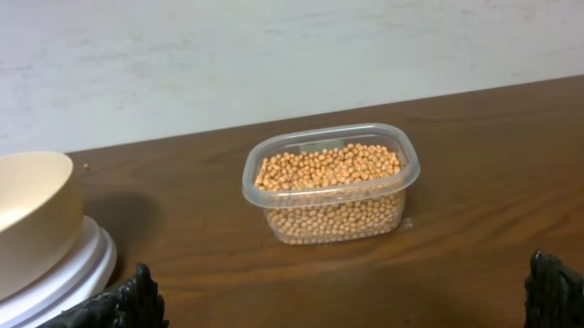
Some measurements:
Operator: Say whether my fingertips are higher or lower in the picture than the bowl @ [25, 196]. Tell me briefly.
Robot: The fingertips are lower in the picture.
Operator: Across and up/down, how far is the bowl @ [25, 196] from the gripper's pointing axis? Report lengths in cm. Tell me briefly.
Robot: Move 30.8 centimeters left and 10.7 centimeters down.
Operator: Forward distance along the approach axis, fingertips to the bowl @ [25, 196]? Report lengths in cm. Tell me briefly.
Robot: It's 24.7 centimeters.
